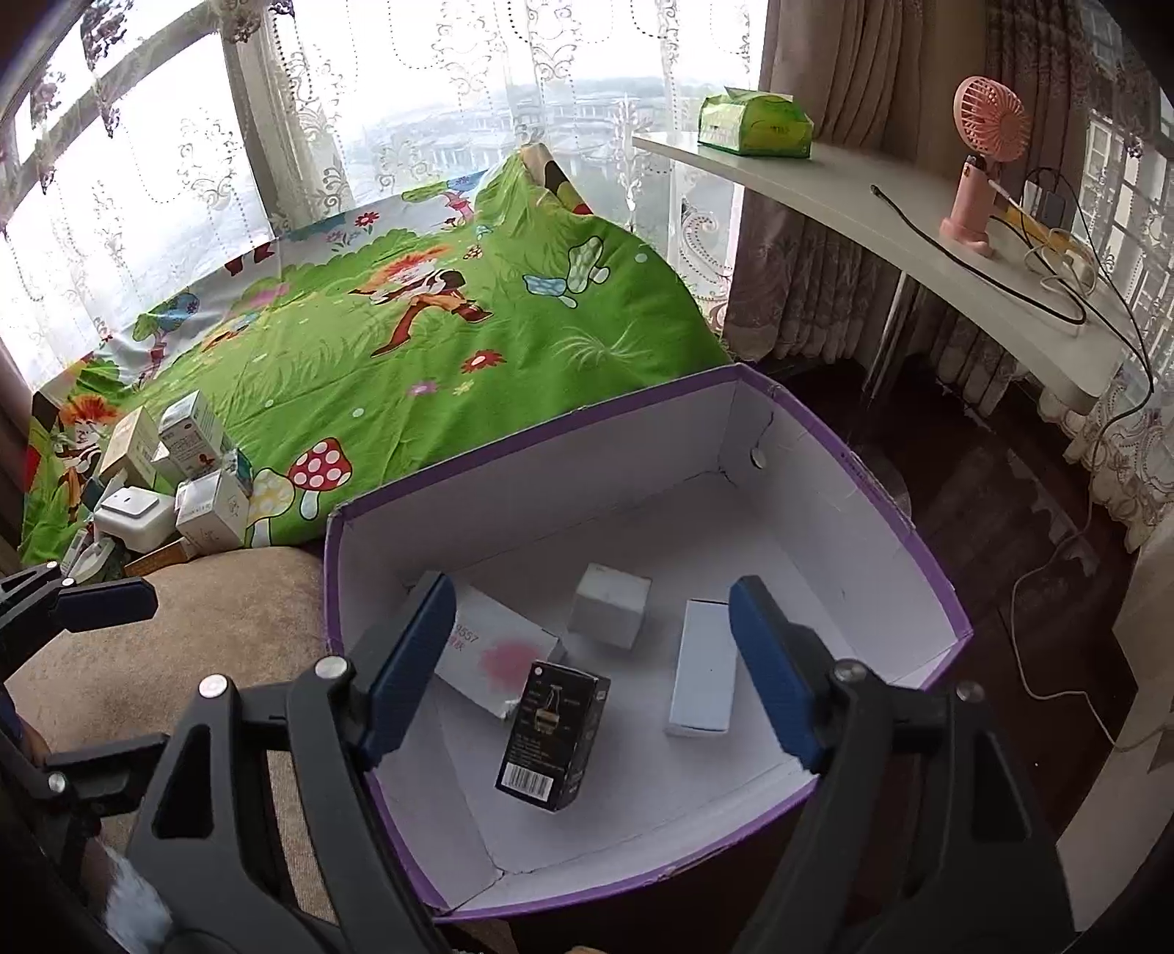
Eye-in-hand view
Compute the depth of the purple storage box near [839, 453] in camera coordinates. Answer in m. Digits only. 0.252
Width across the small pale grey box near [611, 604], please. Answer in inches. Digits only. 1.8
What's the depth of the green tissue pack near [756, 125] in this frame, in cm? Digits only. 42.0
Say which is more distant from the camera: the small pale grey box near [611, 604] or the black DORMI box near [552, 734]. small pale grey box
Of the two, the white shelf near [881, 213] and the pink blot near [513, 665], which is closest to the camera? pink blot
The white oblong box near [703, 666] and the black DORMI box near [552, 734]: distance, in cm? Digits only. 9.7
